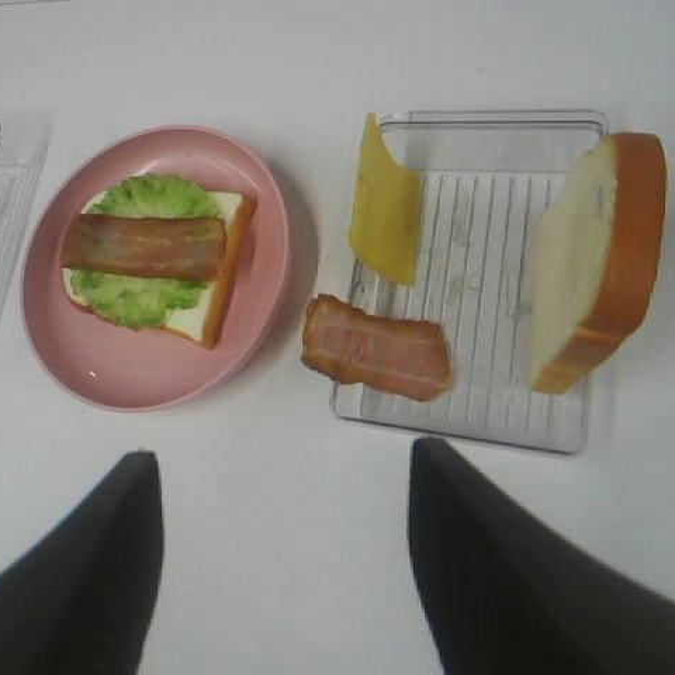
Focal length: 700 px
Tell me the sideways offset of the tray located at (492,168) relative to the end effector. (Unit: cm) Return JSON. Positive means right.
Answer:
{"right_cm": 15.0}
Estimate how far the sandwich located at (149,253) sits to the left or right of the gripper tips. (Unit: cm) Return JSON. Use signs: + is right.
Answer:
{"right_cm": -7.8}
Exercise: find the lateral displacement from the fingertips to the bacon strip located at (393,355). (Unit: cm) Return JSON. Use signs: + is right.
Answer:
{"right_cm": 7.6}
How much more forward travel do the fingers need to be level with the tray located at (492,168) in cm? Return JSON.
Answer:
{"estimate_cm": 35.6}
The round pink plate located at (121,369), relative to the gripper: left side or right side? Return JSON.
Answer:
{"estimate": "left"}
Is the gripper going to be short of the round pink plate even after moving 20 cm in the direction it points? Return JSON.
Answer:
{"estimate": true}
Give me the range from the camera to the sandwich located at (149,253). (Unit: cm) Return JSON.
Answer:
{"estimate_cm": 48.7}
